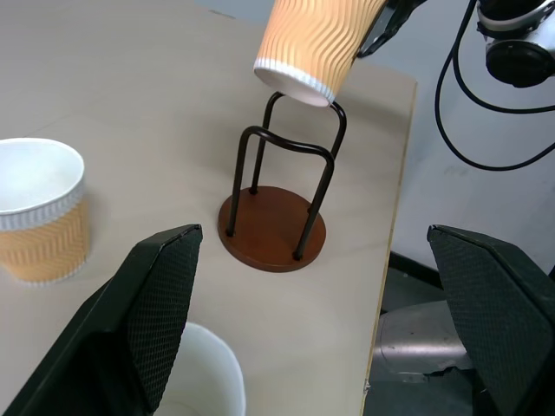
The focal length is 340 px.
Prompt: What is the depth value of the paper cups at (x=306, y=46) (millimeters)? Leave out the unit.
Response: 204

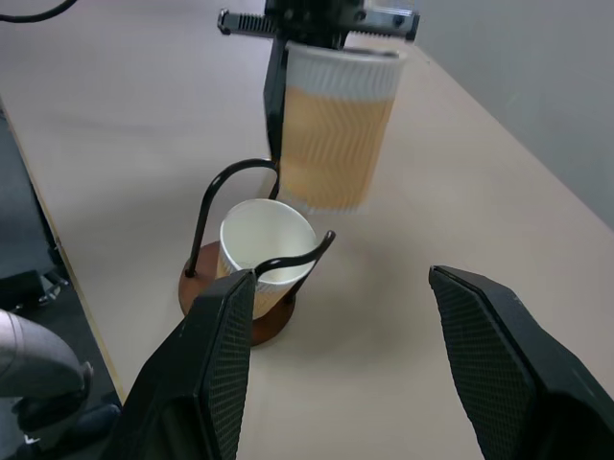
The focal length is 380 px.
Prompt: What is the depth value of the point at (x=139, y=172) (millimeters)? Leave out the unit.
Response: 387

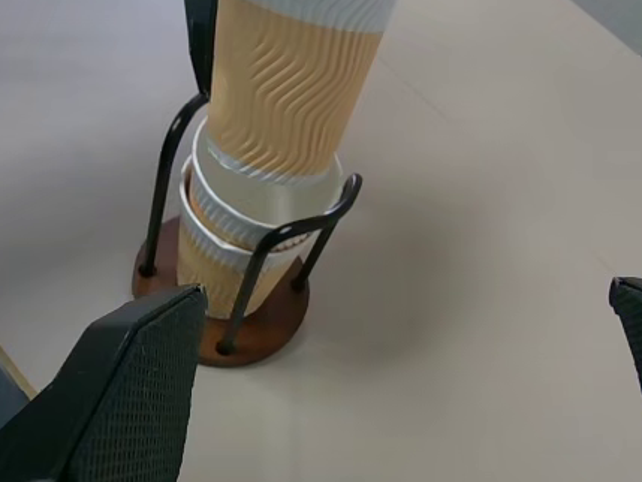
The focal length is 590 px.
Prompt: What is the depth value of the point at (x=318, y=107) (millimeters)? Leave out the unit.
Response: 232

